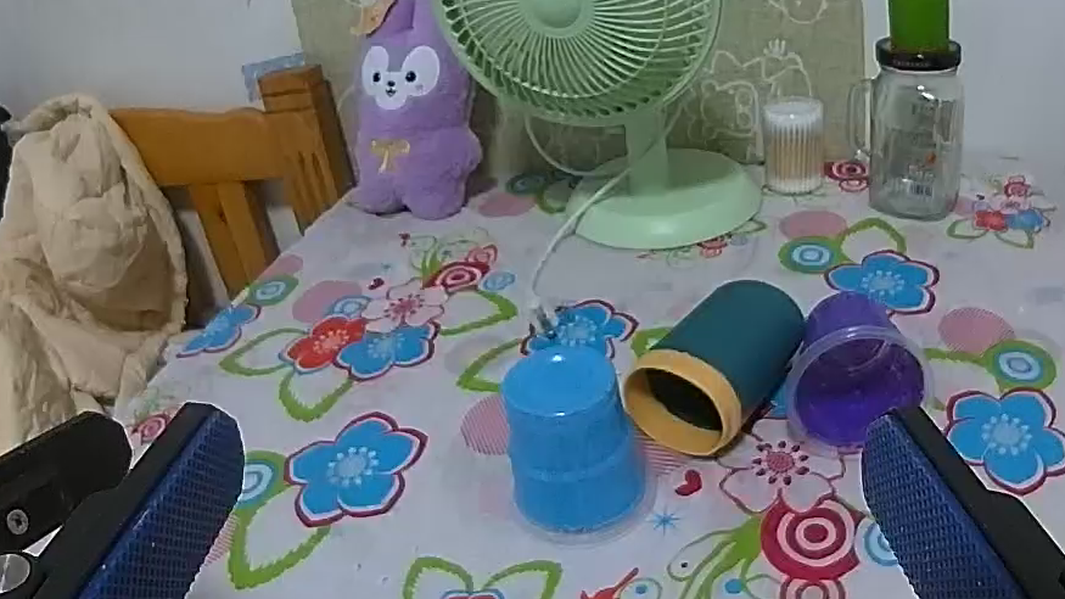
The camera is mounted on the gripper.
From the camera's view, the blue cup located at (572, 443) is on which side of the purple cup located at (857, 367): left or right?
left
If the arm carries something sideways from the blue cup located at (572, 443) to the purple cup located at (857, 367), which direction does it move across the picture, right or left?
right
